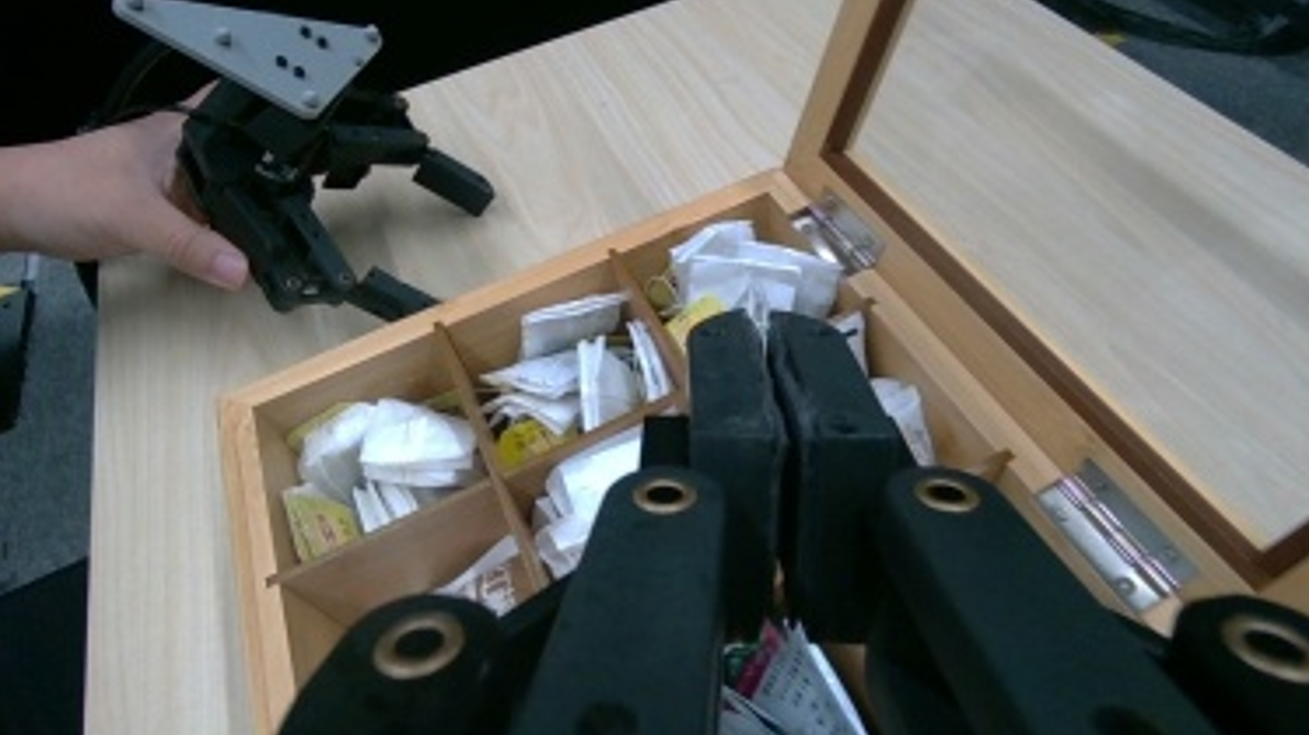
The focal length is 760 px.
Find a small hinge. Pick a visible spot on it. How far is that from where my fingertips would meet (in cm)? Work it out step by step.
Where the fingertips would meet: at (751, 365), depth ≈ 11.2 cm
Small hinge: at (1139, 561), depth ≈ 20.5 cm
Forward = object depth - fingertip depth = 20.5 - 11.2 = 9.3 cm
Right of the fingertips ≈ 11.2 cm
Down from the fingertips ≈ 5.9 cm
Distance = √(forward² + right² + down²) = √(9.3² + 11.2² + 5.9²) = 15.7 cm
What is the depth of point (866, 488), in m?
0.078
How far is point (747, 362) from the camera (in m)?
0.094
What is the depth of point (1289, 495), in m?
0.178
